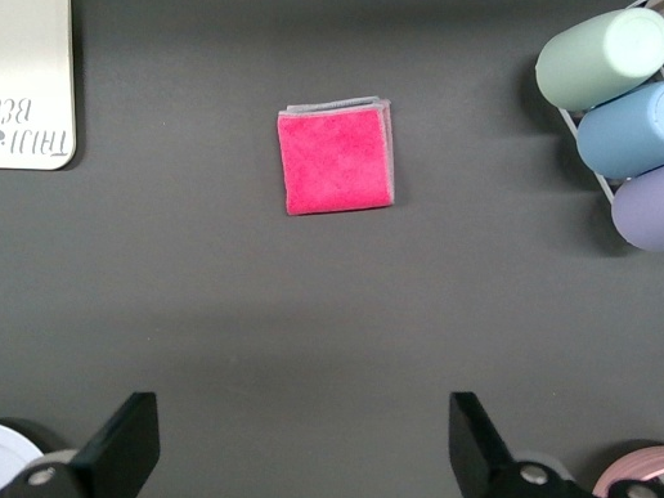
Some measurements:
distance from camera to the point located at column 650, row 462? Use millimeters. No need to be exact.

In camera coordinates, the point located at column 650, row 462 has a depth of 538 mm.

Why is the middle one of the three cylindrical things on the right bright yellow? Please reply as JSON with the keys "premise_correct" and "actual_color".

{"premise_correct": false, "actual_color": "blue"}

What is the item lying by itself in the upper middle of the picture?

A folded pink cloth

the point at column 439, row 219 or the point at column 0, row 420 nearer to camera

Measured from the camera, the closer of the point at column 439, row 219 and the point at column 0, row 420 is the point at column 439, row 219.

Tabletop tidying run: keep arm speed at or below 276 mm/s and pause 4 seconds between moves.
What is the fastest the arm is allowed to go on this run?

The arm may go no faster than 276 mm/s.

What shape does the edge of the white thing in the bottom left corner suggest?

Round

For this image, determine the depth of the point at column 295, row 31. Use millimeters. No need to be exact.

From where the picture was taken, the point at column 295, row 31 is about 553 mm away.

